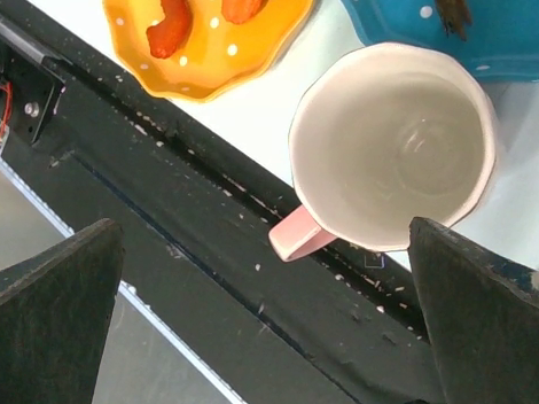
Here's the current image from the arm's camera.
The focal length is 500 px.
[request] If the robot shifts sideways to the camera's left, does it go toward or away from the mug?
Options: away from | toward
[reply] away from
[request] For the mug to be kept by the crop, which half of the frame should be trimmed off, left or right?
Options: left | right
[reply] left
